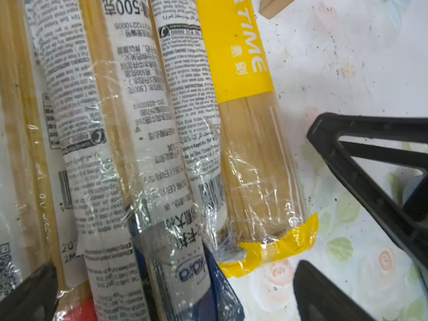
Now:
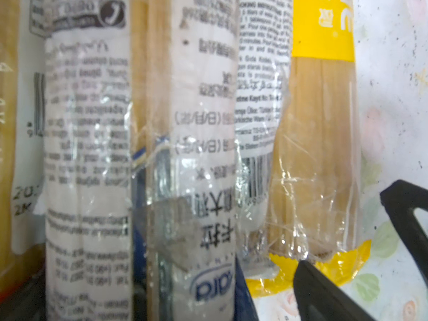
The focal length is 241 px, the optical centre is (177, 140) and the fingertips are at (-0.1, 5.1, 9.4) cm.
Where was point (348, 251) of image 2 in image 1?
[299, 226]
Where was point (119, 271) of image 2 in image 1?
[132, 274]
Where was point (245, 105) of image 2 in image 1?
[192, 151]
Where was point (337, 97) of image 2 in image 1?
[263, 119]
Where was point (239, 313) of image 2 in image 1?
[215, 284]
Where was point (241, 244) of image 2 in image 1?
[210, 241]
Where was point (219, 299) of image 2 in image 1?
[195, 277]
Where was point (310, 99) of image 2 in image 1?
[243, 127]
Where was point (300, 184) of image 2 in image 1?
[250, 187]
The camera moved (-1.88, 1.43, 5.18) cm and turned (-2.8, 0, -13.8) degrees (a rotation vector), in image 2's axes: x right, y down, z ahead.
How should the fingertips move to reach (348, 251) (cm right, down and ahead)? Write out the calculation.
In image 1: (299, 226)
Lens distortion: small
Corrected for the turn = (299, 226) rotated by (2.8, 0, 13.8) degrees = (275, 239)
Parallax in x = 275 − 348 = -73 px
Pixels from centre = 275 − 177 = 98 px
Depth = (focal length × move right − pixels from centre × move ahead) ÷ parallax = (241 × (-1.88) − 98 × 5.18) ÷ (-73) = (-453.08 − 507.64) ÷ (-73) = -960.72 ÷ (-73) = 13.2 cm
Right of the camera ≈ 9.4 cm
Down from the camera ≈ 5.7 cm
Offset = (right, down, depth) − fingertips = (9.4, 5.7, 13.2) − (-0.1, 5.1, 9.4) = (9.5, 0.6, 3.8) cm
Between the fingers? no
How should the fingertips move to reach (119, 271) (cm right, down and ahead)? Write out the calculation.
In image 1: (132, 274)
Lens distortion: small, but non-square pixels can throw off triangulation
Depth ≈ 6.4 cm
Right of the camera ≈ -1.5 cm
Down from the camera ≈ 3.3 cm
Offset = (right, down, depth) − fingertips = (-1.5, 3.3, 6.4) − (-0.1, 5.1, 9.4) = (-1.4, -1.8, -3.0) cm
Between the fingers? no
